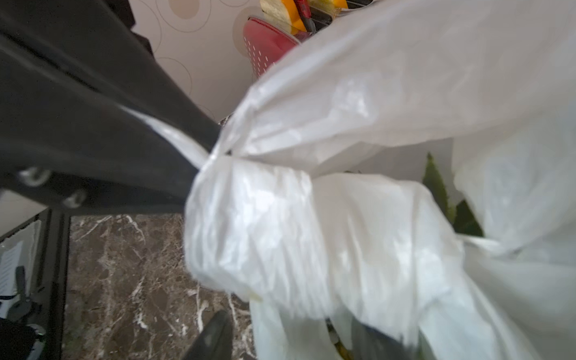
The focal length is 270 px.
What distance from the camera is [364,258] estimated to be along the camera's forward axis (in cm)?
6.6

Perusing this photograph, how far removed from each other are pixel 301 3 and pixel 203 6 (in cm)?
31.5

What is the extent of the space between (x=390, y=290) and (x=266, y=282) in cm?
3.0

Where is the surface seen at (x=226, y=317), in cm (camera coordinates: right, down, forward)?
(-1.9, 4.0, 8.8)

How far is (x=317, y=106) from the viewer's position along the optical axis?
5.8cm

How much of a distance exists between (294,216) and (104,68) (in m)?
0.054

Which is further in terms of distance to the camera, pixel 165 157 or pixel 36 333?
pixel 36 333

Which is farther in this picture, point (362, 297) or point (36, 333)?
point (36, 333)

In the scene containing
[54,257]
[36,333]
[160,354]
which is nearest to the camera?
[160,354]

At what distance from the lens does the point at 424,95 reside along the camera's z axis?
2.19 inches

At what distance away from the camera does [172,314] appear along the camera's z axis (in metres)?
0.363

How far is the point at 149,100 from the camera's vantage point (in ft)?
0.217

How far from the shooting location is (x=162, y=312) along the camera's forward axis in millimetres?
370

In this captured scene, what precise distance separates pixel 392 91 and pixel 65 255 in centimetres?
61.7

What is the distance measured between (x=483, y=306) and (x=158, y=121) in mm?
86

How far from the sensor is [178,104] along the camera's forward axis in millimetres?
69

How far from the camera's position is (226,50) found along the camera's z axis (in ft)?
1.984

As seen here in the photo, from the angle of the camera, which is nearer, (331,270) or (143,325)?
(331,270)

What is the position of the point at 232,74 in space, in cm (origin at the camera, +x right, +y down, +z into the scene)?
(-13.2, -23.6, 64.0)

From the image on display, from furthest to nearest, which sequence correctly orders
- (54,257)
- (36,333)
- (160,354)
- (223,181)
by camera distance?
(54,257) > (36,333) > (160,354) > (223,181)

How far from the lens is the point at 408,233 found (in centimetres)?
6.7

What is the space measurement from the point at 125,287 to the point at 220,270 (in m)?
0.431

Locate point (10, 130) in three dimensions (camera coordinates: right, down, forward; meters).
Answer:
(-0.055, -0.009, 0.055)
